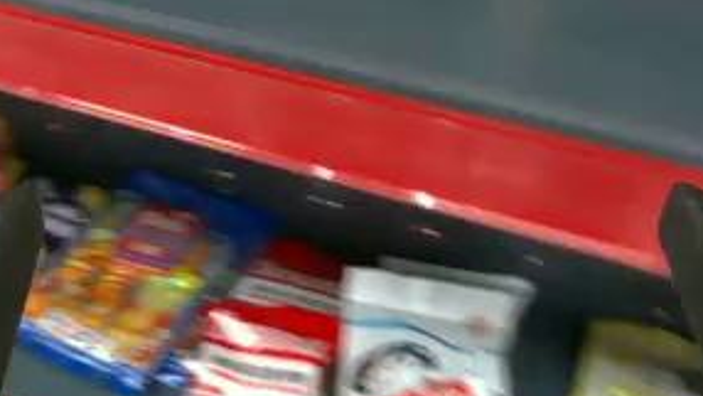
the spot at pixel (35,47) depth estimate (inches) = 14.6
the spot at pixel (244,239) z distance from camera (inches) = 31.9
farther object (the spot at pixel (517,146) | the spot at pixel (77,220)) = spot at pixel (77,220)
